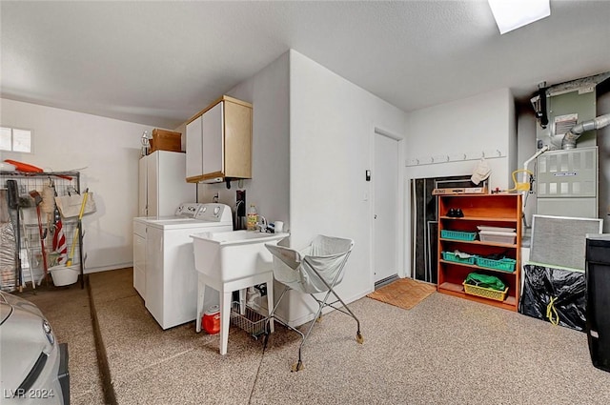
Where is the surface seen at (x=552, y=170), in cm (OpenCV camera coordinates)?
(264, -35, 272)

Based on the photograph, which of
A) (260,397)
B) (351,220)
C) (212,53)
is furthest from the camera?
(351,220)

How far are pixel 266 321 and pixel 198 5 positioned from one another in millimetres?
2429

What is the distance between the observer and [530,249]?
2.70 metres

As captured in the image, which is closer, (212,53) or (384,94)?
(212,53)

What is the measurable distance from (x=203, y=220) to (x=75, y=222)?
2.49m

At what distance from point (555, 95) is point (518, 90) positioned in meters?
0.36

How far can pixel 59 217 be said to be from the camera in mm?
3502

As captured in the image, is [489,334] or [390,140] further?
[390,140]

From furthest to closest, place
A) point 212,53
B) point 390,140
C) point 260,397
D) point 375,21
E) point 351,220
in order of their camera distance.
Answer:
point 390,140 → point 351,220 → point 212,53 → point 375,21 → point 260,397

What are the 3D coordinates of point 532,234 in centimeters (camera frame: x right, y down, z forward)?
(243, 35, 273)

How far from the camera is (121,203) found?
13.9 ft

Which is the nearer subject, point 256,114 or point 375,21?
point 375,21

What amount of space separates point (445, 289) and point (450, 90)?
7.99 feet

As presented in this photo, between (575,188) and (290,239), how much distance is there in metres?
2.93

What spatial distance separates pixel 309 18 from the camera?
1.86 m

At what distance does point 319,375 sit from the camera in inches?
66.2

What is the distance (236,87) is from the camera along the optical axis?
2990 mm

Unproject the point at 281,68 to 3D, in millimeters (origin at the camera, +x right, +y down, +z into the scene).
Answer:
(-216, -1241, 2354)

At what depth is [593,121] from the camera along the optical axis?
2555 mm

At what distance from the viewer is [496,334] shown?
220cm

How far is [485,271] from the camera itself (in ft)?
10.4

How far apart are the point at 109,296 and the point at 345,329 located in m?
2.73
